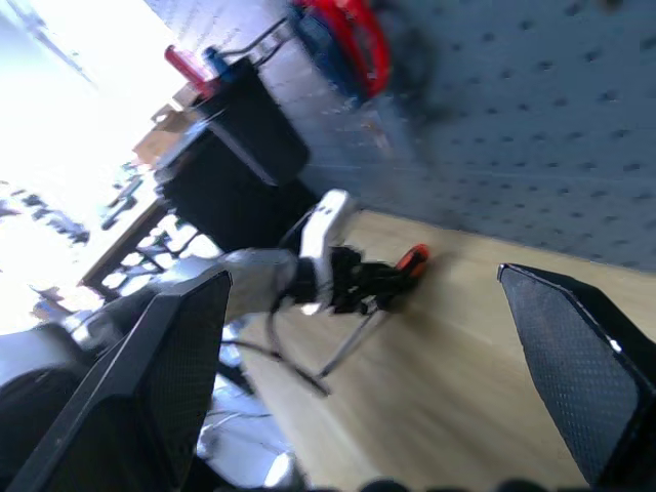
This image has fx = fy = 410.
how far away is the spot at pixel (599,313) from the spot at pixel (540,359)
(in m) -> 0.020 m
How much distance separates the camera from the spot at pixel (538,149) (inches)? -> 10.6 in
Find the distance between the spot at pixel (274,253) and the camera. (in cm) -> 37.5 cm
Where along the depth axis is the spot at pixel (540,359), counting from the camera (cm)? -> 8.7 cm
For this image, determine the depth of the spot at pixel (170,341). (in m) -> 0.072 m
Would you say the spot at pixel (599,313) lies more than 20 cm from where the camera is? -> No
